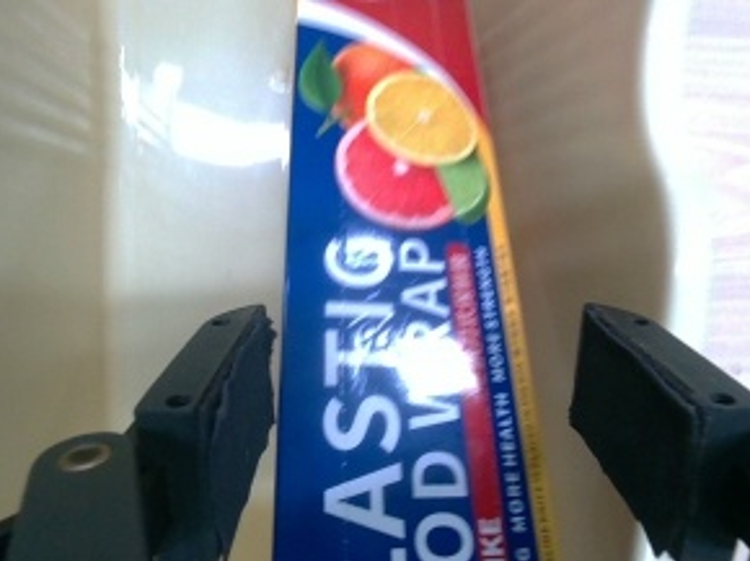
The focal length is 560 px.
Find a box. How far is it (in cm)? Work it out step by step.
Pixel: (404, 389)
Endpoints: (283, 310), (518, 310)
Span in pixels = 518 - 283 = 235 px
Physical span ≈ 5.2 cm
Depth = focal length · physical span / span in pixels = 560 · 5.2 / 235 = 12.4 cm
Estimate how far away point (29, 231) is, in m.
0.165
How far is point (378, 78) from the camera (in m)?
0.146
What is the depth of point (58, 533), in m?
0.054
